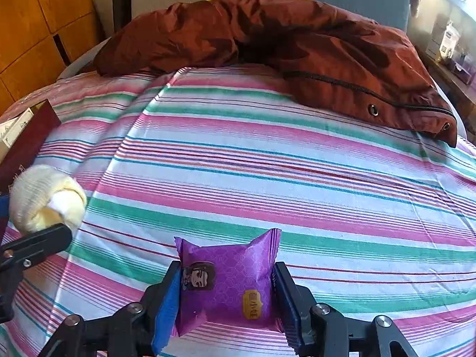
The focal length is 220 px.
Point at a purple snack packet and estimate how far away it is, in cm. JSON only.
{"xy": [228, 285], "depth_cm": 9.5}
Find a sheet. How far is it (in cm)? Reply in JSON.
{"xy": [264, 173], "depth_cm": 17.7}
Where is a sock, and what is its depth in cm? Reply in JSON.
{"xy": [45, 203], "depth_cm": 9.7}
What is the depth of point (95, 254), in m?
0.14
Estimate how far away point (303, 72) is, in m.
0.21
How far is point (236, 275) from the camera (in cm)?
9.6
